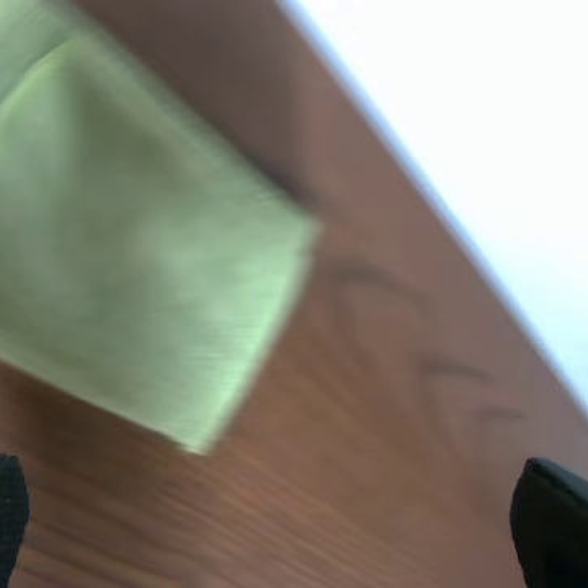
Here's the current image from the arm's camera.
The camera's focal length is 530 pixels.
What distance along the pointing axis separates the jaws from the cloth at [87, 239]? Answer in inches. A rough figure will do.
That'd be 5 inches.
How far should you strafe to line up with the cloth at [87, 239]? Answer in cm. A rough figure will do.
Roughly 7 centimetres left for the cloth at [87, 239].
